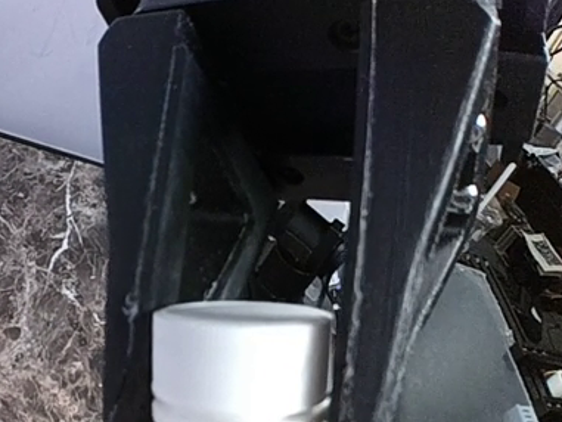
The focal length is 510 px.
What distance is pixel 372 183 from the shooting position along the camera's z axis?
72mm

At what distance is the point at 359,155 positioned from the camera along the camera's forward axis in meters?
0.07

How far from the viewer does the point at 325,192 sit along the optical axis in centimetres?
13.6

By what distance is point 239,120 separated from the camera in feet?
0.38

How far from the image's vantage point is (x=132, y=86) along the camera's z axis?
8.8cm

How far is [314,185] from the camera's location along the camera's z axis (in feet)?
0.44

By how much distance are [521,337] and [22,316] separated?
2.577 feet

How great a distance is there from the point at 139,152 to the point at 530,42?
0.08 m

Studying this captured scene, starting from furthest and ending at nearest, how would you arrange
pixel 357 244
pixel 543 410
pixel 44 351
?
1. pixel 543 410
2. pixel 44 351
3. pixel 357 244

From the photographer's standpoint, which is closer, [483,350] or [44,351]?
[44,351]

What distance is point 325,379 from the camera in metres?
0.07

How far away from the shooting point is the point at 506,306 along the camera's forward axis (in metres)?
0.91

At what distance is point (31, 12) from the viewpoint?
0.57 m

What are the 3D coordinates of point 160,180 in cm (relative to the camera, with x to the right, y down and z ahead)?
(-2.0, -0.5, 8.3)

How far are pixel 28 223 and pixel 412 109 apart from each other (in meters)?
0.53

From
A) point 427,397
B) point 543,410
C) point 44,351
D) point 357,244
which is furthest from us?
point 543,410

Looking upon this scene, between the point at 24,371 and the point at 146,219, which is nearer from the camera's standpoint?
the point at 146,219

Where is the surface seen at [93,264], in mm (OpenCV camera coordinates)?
(-202, 58, 519)

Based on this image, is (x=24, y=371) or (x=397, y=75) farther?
(x=24, y=371)

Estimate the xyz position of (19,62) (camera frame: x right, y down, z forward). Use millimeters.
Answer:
(-350, -206, 606)

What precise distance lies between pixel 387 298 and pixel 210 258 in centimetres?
5.3

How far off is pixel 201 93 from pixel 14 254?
0.46 metres

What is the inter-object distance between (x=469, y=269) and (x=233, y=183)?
0.91m
